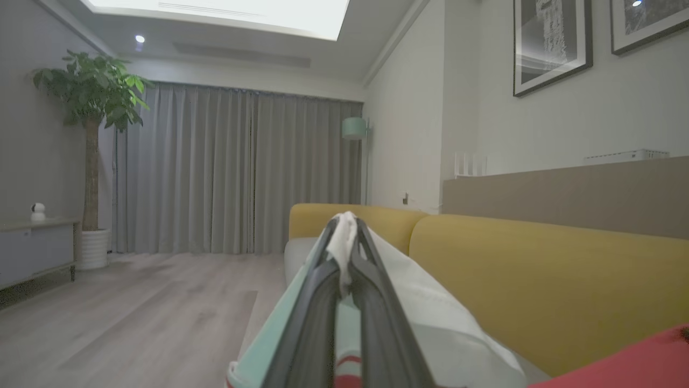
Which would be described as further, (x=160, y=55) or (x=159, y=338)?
(x=160, y=55)

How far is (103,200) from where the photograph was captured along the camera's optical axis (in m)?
2.832

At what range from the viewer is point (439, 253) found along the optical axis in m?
1.194

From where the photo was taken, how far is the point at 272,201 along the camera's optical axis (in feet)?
11.191

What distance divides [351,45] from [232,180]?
2.112m

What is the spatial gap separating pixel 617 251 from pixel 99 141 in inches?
159.52

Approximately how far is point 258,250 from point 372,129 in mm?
2107

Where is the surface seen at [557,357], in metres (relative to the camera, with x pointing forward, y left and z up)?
(0.628, -0.532, -0.380)

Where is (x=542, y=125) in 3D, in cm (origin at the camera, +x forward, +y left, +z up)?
(132.6, -102.3, 41.3)

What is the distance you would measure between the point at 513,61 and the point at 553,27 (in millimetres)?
251

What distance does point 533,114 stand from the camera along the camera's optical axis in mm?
1383

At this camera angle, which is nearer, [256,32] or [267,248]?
[256,32]

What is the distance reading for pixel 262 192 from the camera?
3385 millimetres

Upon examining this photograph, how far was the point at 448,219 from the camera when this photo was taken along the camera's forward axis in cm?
124.7

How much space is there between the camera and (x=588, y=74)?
1108 mm

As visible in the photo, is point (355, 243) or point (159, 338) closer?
point (355, 243)

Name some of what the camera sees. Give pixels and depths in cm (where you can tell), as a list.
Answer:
- potted plant (91,108): 223.6 cm
- garment (431,313)
- wooden floor (134,307): 162.4 cm

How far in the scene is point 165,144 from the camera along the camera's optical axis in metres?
3.152
